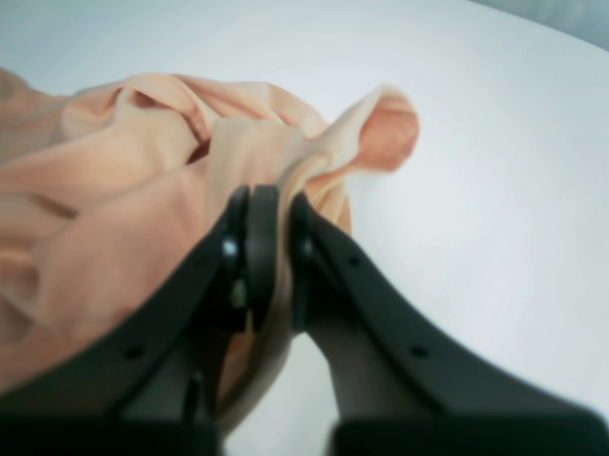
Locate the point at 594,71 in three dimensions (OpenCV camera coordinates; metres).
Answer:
(0.333, -0.181, 0.423)

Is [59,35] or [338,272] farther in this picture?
[59,35]

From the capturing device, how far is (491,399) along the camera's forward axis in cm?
5.2

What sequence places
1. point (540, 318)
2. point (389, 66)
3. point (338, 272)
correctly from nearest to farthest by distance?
point (338, 272), point (540, 318), point (389, 66)

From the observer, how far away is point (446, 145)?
1.190ft

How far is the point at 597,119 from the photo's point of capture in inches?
15.41

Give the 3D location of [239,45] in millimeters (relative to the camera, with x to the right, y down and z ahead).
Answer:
(-76, -212, 398)

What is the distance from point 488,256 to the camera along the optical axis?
318 mm

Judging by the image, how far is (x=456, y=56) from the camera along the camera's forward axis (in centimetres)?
41.8

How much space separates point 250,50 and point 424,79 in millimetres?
199

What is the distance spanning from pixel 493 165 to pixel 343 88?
172 mm

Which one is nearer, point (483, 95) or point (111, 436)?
point (111, 436)

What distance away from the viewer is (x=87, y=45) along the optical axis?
14.83 inches

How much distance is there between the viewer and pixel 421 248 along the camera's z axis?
318mm

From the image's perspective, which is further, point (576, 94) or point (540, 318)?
point (576, 94)

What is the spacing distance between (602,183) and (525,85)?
0.433 ft

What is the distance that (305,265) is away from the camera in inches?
3.77

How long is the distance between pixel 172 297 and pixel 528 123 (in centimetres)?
42.5

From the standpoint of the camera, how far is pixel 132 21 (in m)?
0.402

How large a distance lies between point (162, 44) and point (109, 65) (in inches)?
2.55

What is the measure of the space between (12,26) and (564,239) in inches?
24.89

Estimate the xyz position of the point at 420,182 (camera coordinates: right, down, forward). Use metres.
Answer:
(0.110, -0.044, 0.344)

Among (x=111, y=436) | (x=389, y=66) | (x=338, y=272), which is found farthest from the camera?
(x=389, y=66)
